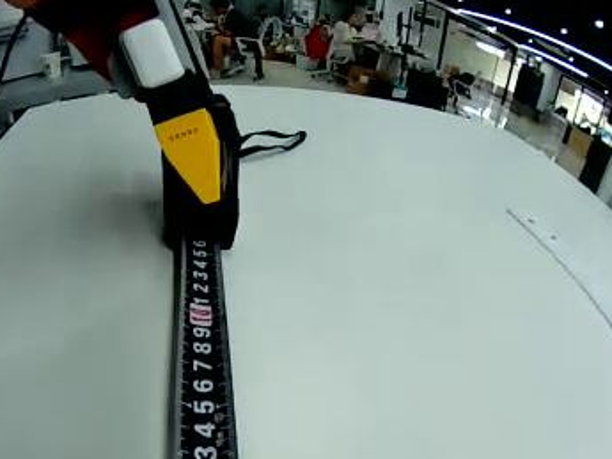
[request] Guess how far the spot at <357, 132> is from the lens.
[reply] 50.9 cm.
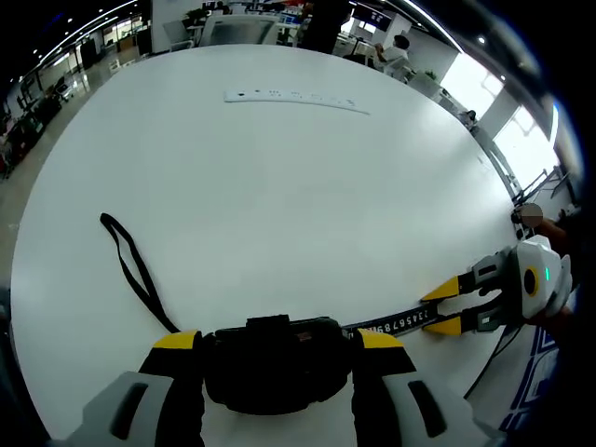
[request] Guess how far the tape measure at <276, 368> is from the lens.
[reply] 7.1 cm.
